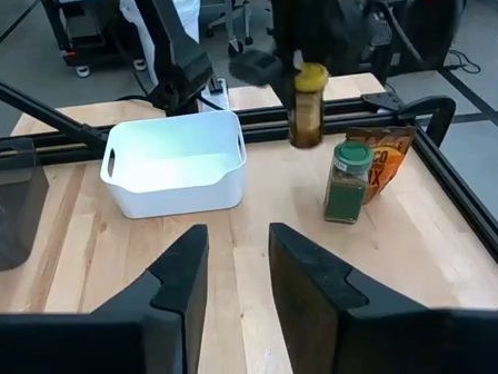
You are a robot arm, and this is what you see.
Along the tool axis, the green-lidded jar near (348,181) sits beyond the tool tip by 30.0 cm.
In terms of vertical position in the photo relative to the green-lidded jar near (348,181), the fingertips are further down.
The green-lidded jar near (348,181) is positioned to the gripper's right.
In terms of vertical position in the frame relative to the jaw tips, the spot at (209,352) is further down.
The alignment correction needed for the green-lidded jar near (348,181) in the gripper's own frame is 16.2 cm to the right and 10.2 cm down.
